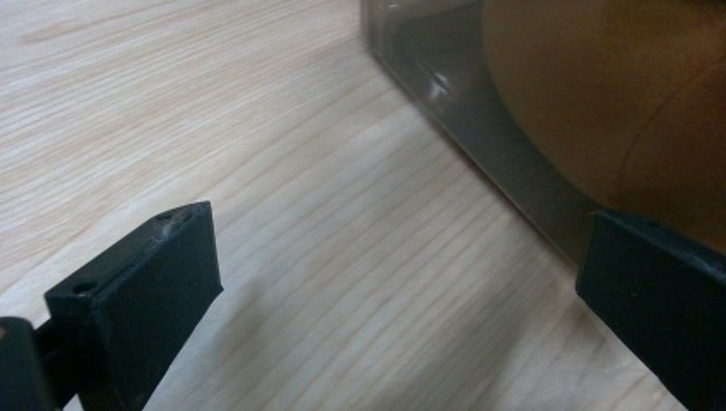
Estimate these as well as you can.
How far back from the lens is the spot at x=516, y=225?
A) 63 mm
B) 250 mm
C) 126 mm
D) 497 mm
C)

How far from the camera would you say the spot at x=444, y=283 is?
A) 28 mm
B) 114 mm
C) 56 mm
B)

Tell me how far into the scene the spot at x=117, y=134 sits, measured from the camera.
A) 792 mm
B) 237 mm
C) 130 mm
D) 434 mm
C)

Work out how far the spot at x=697, y=345 is from the camera's viewpoint.
A) 64 mm
B) 36 mm
C) 114 mm
A)

How distant is the spot at x=132, y=372 from the spot at x=372, y=175?
A) 362 mm
B) 180 mm
C) 728 mm
D) 90 mm
D)

What's the distance to the spot at x=197, y=257 from the camera position?
A) 156 mm
B) 78 mm
C) 39 mm
D) 310 mm
B)

Between the spot at x=132, y=372 and the spot at x=372, y=175, which is further from where the shot was taken?
A) the spot at x=372, y=175
B) the spot at x=132, y=372
A)

